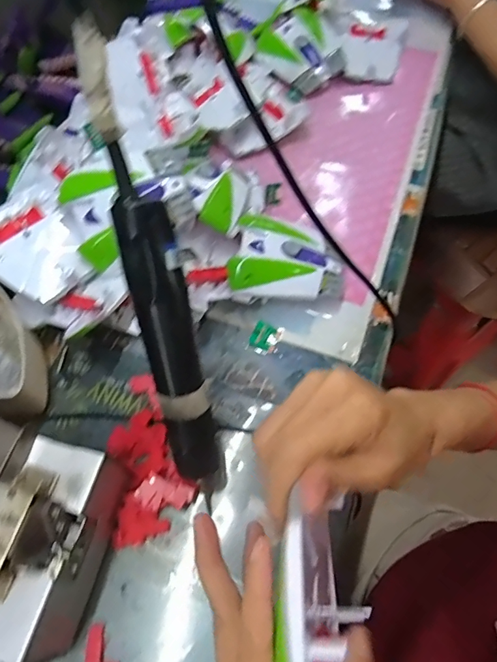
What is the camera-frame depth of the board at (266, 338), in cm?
42.8
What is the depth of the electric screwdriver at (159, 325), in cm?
31.5
